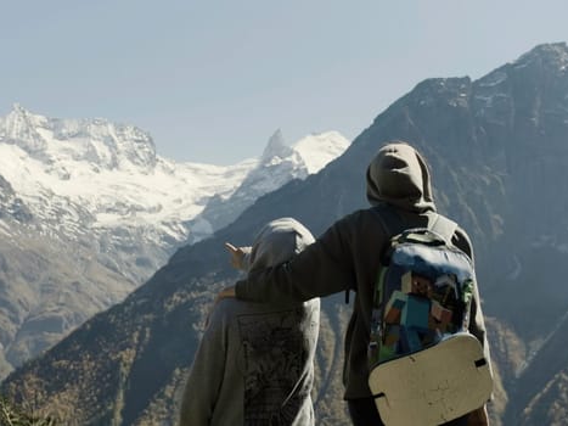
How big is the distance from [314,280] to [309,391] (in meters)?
1.49

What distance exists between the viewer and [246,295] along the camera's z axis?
5252 mm

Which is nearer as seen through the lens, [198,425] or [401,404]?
[401,404]

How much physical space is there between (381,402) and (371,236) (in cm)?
114

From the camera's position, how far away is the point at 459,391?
4.61 meters

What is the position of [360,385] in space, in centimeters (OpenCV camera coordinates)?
(54, 121, 512)

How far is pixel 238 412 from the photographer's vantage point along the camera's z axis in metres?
5.50

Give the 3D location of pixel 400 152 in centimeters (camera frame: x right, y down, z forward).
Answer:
(87, -45, 541)

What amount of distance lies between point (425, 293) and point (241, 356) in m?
1.60

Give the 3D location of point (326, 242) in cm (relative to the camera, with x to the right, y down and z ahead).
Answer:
(30, 21, 513)

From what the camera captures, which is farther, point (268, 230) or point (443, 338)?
point (268, 230)

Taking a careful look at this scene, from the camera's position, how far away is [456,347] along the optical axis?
15.0 ft

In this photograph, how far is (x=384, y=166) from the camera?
17.5 ft

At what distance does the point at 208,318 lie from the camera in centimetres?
551

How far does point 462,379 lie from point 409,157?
1.68 metres

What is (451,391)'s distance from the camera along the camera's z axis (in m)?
4.59

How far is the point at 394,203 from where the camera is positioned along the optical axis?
17.5 feet

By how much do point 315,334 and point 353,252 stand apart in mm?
1180

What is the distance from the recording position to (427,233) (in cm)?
490

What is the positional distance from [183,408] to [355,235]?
6.24 ft

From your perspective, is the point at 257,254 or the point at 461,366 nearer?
the point at 461,366
